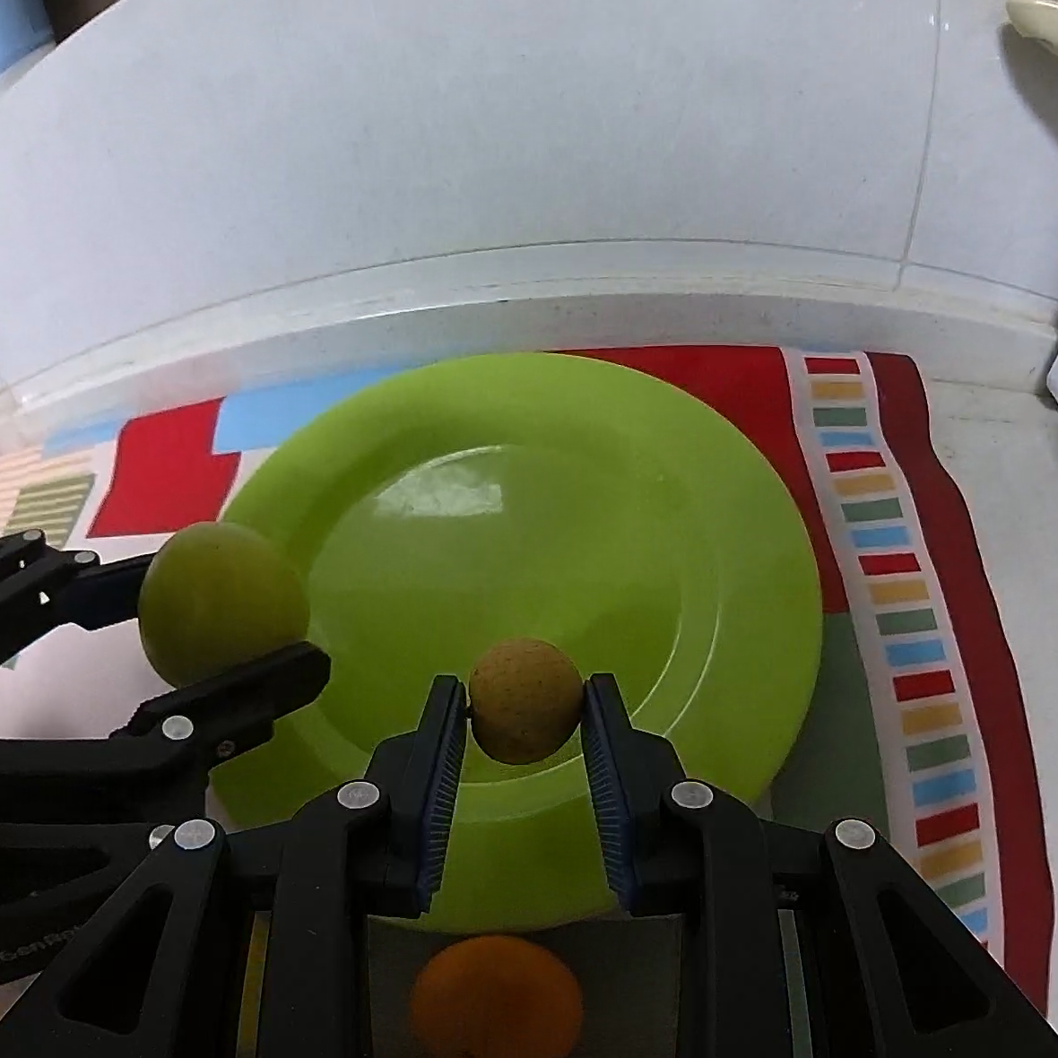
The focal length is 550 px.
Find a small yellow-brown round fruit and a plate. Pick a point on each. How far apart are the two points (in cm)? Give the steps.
Small yellow-brown round fruit: pixel (526, 700), depth ≈ 10.6 cm
Plate: pixel (560, 508), depth ≈ 20.2 cm
Offset in the image plane ≈ 4.5 cm
Depth offset = 20.2 − 10.6 = 9.6 cm
Straight-line distance = √(offset in the image plane² + depth offset²) = √(4.5² + 9.6²) = 10.6 cm
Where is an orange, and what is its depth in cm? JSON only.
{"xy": [498, 1013], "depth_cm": 8.5}
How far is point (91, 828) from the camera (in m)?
0.062
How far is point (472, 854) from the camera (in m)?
0.129
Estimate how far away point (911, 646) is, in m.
0.156
